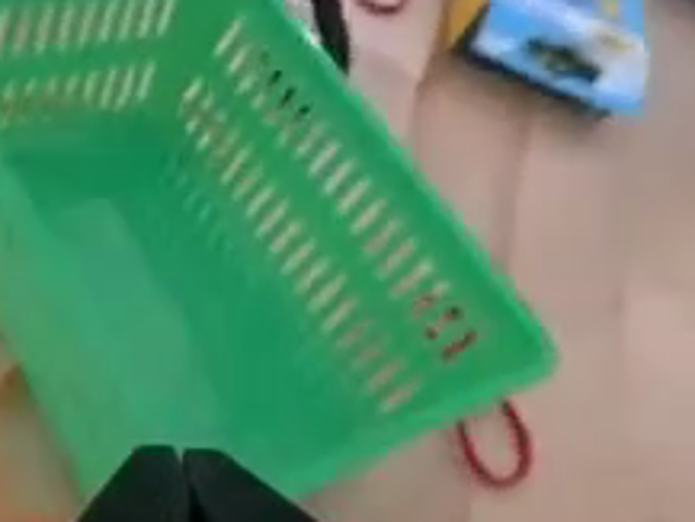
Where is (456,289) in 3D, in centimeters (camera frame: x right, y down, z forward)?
(2.5, 0.8, 27.3)

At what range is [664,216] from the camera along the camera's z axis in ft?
1.434

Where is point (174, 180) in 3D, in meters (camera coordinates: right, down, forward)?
(-0.054, -0.025, 0.321)

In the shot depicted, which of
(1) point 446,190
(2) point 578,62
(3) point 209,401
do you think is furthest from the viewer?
(2) point 578,62

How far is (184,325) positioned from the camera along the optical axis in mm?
291

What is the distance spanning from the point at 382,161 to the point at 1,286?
10.2 centimetres

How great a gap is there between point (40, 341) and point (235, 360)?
2.84 inches

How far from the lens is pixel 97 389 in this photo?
21.7 centimetres

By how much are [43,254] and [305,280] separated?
100 mm

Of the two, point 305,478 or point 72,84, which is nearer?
point 305,478

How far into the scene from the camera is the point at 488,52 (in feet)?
1.395

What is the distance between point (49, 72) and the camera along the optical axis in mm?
289

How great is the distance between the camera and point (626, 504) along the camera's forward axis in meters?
0.337

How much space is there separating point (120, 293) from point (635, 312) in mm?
192

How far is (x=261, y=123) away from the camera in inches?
11.83

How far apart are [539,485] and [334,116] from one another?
4.96 inches

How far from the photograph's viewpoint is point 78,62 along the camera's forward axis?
29.3 centimetres

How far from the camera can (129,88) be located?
312mm

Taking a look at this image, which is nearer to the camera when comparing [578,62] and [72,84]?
[72,84]

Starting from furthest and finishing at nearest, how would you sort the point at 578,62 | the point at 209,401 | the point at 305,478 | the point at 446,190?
the point at 578,62 → the point at 446,190 → the point at 209,401 → the point at 305,478

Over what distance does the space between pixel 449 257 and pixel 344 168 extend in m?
0.038

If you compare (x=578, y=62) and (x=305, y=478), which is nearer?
(x=305, y=478)

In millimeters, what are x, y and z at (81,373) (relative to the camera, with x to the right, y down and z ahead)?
(-58, 24, 221)
